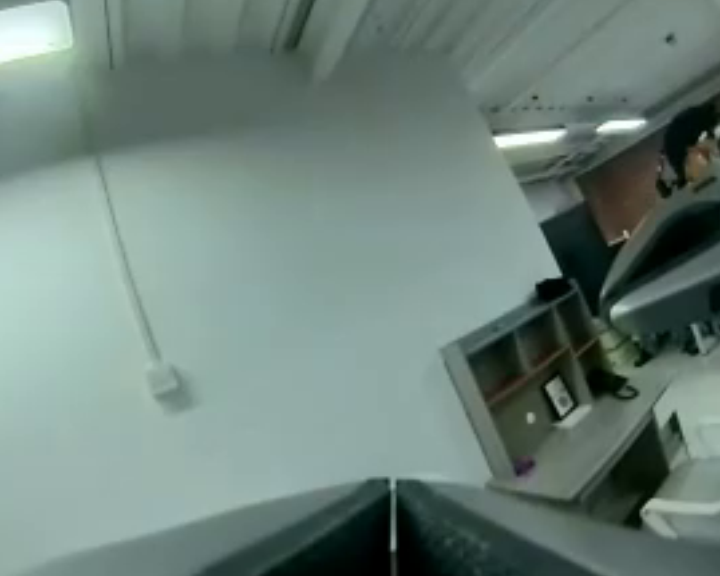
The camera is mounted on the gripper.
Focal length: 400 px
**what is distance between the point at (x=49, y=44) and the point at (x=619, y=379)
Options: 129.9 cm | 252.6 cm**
252.6 cm

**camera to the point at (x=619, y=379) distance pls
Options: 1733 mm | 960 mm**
1733 mm

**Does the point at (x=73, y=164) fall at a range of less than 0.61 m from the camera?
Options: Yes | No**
No

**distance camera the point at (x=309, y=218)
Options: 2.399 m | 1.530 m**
1.530 m

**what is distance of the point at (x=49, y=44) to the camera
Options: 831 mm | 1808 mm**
831 mm

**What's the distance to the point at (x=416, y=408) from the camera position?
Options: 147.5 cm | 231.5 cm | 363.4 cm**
147.5 cm

